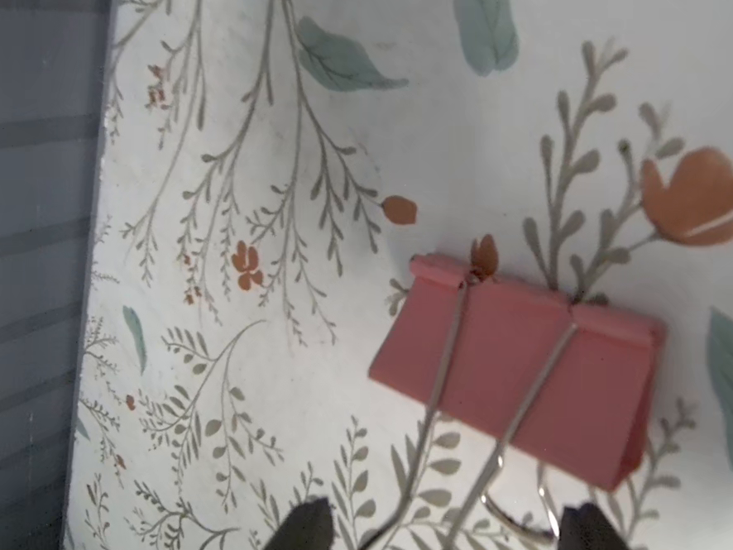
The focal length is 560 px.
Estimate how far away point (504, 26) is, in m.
0.10
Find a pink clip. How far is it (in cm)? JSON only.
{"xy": [582, 429], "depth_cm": 9.5}
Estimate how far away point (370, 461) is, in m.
0.15
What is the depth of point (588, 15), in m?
0.09
